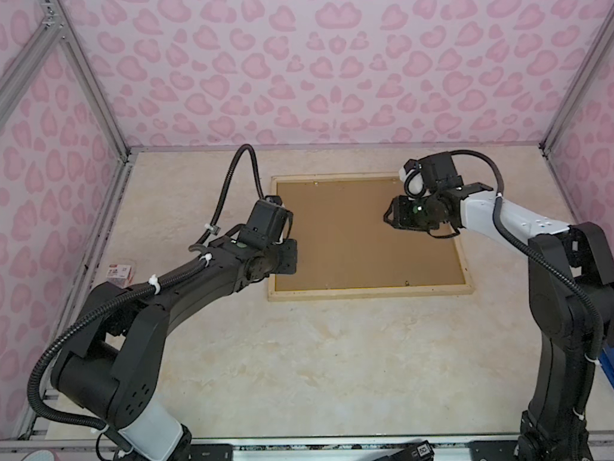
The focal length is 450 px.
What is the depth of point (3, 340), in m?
0.816
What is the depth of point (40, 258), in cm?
91.8
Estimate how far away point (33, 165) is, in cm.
90.4
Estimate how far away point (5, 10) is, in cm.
81.3
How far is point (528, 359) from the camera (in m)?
0.870
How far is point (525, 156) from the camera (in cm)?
121.1
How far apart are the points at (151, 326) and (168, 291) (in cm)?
6.5
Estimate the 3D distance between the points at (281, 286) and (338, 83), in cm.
51.3
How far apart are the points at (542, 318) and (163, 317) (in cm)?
45.7
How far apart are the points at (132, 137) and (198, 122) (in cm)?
20.5
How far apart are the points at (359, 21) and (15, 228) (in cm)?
81.6
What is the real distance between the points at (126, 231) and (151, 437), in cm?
57.6
